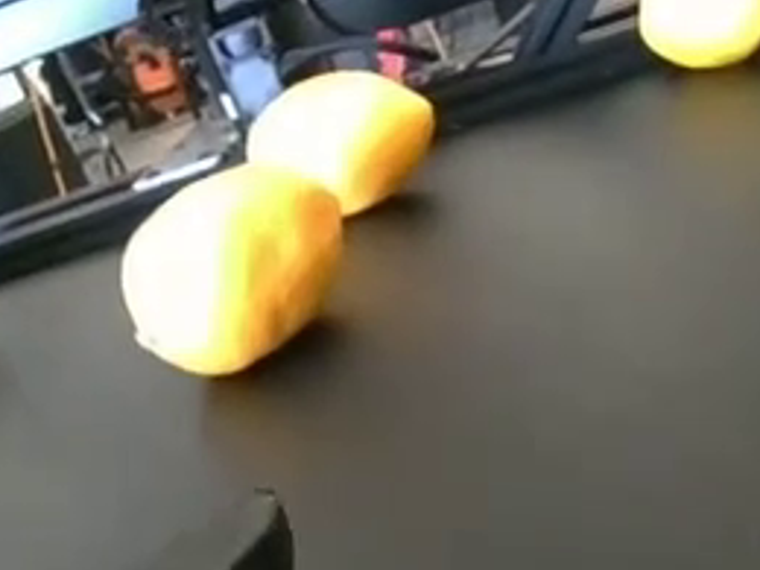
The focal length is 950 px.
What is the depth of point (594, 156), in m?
0.359
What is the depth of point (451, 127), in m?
0.463
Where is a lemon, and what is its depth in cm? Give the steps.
Position in the image: (238, 249)
Endpoints: (139, 341), (326, 191)
Span in the image = √((326 - 139)² + (341 - 191)²) = 240 px
Actual span ≈ 7.4 cm
Depth = focal length · actual span / span in the image = 950 · 7.4 / 240 = 29.3 cm
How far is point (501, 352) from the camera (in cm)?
25.0
